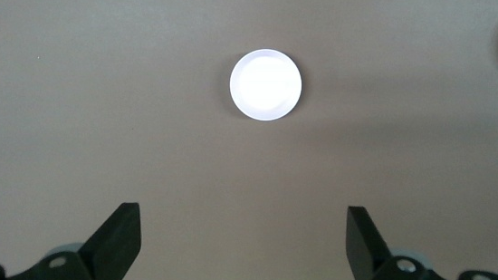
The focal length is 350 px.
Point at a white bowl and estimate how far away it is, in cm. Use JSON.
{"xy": [266, 80], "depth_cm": 61.6}
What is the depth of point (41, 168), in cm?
63.8
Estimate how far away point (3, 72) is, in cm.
61.8
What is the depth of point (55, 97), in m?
0.623
